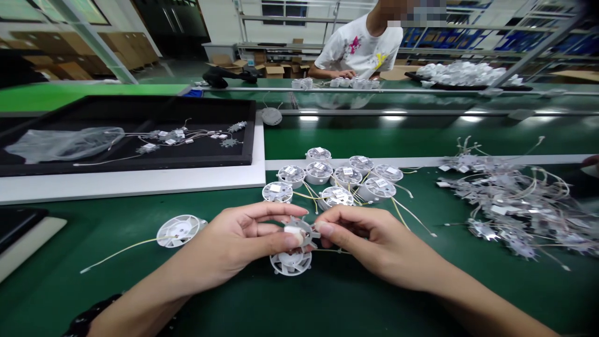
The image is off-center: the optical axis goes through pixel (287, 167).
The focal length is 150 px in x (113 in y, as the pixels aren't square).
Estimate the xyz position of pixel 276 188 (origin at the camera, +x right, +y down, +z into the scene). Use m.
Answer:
(-0.017, 0.044, 0.231)

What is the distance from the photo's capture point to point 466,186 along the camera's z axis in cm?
28.0

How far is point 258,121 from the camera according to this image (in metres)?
0.467

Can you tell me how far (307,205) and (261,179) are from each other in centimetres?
10.6

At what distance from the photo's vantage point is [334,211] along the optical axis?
0.147 meters

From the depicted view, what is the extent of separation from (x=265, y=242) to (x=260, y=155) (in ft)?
0.798

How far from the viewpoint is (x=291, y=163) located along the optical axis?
1.110ft

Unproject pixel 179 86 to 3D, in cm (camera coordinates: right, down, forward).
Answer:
(-52.6, -52.0, 70.1)

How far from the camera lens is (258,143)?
366 millimetres

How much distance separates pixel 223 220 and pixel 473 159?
50.3 cm

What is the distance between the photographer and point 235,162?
29.6cm

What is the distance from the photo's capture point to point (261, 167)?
0.300 metres

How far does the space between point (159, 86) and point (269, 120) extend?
2.205ft

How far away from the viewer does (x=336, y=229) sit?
0.459 ft

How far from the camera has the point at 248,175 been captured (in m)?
0.280

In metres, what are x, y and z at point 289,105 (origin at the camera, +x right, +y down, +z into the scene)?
(0.007, -0.344, 0.608)
